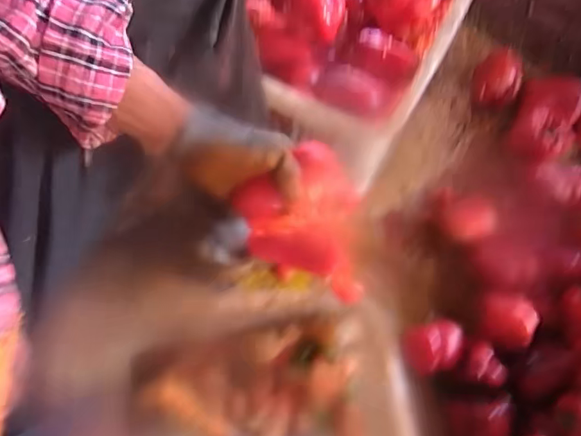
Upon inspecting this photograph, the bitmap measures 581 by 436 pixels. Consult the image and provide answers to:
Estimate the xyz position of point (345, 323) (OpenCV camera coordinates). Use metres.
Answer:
(0.069, 0.137, 0.587)

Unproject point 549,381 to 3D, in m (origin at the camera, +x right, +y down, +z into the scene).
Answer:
(0.378, 0.240, 0.682)

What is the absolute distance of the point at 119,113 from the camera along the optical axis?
34.3 centimetres

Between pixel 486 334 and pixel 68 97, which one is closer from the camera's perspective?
pixel 68 97

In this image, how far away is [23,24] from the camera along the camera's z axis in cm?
27.5

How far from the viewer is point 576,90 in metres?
0.841

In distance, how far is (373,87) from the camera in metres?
0.591

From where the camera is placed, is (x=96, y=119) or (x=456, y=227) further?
(x=456, y=227)

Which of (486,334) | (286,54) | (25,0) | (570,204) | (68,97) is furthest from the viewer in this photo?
(570,204)

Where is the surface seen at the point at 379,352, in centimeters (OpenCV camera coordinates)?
(9.4, 14.4, 48.8)

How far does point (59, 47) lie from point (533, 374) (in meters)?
0.741

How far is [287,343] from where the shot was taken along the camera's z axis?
582mm

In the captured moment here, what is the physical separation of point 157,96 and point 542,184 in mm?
676

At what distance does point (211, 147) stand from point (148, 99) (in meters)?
0.060

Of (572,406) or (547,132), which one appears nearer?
(572,406)

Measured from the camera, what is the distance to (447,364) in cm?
69.1

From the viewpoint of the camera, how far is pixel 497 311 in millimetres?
676

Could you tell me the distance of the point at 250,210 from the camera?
1.317 feet

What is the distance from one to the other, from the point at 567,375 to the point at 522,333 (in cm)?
10.0

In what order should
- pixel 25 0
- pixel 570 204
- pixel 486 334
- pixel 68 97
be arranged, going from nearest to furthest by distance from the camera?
pixel 25 0 < pixel 68 97 < pixel 486 334 < pixel 570 204

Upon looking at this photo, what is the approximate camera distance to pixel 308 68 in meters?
0.600

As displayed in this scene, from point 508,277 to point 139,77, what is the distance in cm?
58.1

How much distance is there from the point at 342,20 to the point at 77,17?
40.5 centimetres
